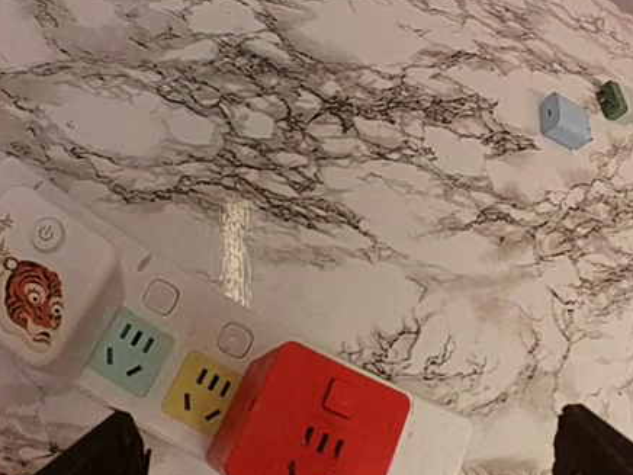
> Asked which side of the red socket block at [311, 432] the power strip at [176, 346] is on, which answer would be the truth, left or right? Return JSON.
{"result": "left"}
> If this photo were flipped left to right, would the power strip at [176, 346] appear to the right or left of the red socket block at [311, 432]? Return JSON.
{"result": "right"}
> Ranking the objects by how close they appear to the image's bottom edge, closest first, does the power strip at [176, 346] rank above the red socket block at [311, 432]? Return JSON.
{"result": "no"}
